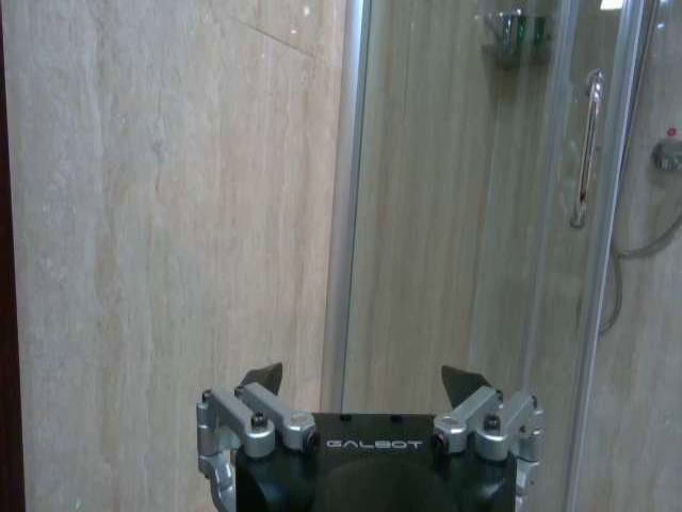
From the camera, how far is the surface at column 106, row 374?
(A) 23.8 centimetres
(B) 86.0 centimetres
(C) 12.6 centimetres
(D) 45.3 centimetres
D
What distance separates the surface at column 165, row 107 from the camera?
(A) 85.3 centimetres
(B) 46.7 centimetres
B
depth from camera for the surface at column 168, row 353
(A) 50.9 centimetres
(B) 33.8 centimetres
A
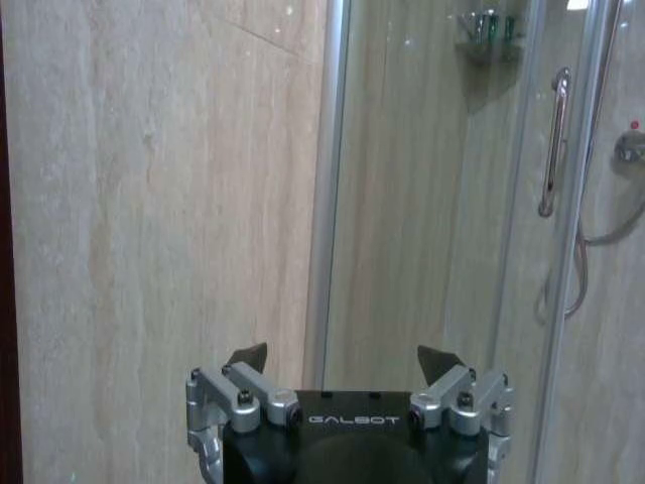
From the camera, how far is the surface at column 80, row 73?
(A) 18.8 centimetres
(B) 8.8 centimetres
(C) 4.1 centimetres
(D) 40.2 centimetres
D
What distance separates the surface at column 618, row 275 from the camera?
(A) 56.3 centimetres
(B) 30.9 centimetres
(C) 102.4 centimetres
C
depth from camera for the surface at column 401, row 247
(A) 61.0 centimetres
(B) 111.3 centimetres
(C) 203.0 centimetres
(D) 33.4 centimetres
A
